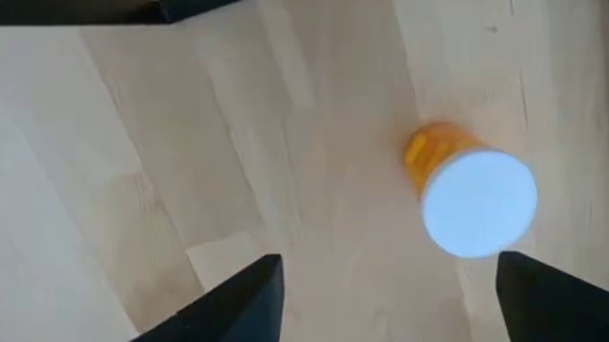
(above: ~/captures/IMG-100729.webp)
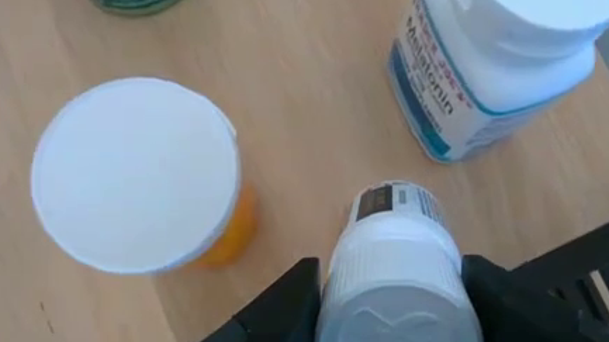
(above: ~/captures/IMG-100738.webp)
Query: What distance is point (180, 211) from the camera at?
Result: 9.9 cm
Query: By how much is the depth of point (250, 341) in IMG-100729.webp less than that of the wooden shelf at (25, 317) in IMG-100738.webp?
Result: 21.5 cm
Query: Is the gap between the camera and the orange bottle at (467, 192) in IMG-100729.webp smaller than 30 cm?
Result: yes
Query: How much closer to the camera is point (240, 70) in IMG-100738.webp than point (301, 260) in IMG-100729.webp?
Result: 6.5 cm
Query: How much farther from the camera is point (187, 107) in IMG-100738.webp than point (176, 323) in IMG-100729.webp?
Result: 3.2 cm
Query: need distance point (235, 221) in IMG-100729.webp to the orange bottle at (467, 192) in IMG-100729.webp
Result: 12.1 cm
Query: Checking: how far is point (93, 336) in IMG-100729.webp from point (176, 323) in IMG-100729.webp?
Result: 22.4 cm
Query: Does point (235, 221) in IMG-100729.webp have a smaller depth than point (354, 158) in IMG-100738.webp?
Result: no
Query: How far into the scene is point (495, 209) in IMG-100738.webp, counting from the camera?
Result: 15.6 cm
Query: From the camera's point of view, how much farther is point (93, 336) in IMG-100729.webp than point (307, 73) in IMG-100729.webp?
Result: 4.5 cm
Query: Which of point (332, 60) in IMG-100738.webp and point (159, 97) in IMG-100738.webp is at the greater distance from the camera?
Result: point (332, 60) in IMG-100738.webp
